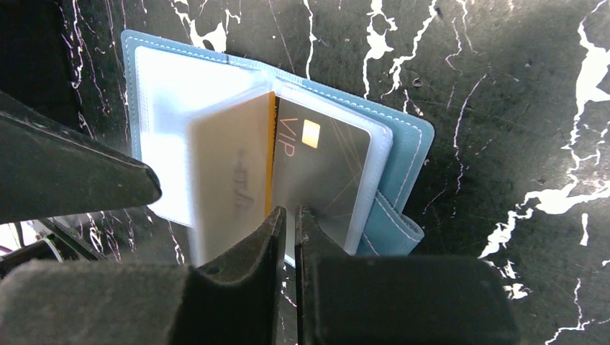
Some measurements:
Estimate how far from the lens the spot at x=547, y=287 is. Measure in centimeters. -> Approximately 11.2 cm
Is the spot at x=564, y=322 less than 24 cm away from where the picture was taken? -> Yes
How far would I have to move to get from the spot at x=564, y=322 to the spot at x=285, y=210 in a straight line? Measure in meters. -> Approximately 0.116 m
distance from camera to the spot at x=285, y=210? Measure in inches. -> Approximately 5.9 in
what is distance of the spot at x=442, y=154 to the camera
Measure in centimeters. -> Approximately 11.7 cm
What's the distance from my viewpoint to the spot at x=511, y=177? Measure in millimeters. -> Approximately 106 mm
